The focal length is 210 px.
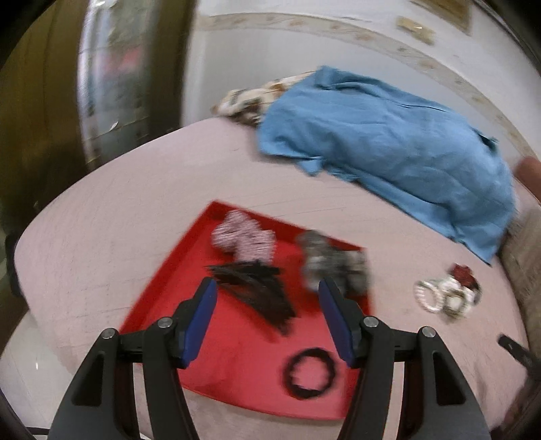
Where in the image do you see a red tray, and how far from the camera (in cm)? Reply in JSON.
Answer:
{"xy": [236, 359], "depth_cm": 16.9}

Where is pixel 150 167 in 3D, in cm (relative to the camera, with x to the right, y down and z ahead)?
(-27.0, -13.6, 40.6)

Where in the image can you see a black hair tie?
(309, 372)

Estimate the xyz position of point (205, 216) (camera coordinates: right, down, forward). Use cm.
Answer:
(-8.8, -1.5, 27.9)

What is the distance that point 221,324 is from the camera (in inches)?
7.60

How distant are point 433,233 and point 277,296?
528 mm

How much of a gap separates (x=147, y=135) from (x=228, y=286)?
0.969m

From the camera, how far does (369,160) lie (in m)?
0.518

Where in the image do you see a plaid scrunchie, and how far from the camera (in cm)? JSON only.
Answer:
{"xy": [241, 237], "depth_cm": 25.2}

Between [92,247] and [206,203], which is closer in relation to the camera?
[92,247]

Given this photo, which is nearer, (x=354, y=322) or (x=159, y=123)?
(x=354, y=322)

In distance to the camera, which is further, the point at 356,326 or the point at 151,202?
the point at 151,202

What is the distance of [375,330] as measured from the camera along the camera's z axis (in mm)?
68

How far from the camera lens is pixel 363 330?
0.070 m

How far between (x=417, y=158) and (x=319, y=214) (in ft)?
1.246

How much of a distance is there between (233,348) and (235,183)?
12.41 inches

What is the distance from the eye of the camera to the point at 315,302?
0.238m

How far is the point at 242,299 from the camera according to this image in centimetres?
21.0

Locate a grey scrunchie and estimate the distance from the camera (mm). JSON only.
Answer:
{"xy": [332, 266], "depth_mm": 227}

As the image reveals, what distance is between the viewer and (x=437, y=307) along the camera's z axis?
0.863ft

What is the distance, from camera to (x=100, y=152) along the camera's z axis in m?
0.606

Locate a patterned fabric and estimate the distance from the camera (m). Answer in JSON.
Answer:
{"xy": [250, 98], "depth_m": 0.640}
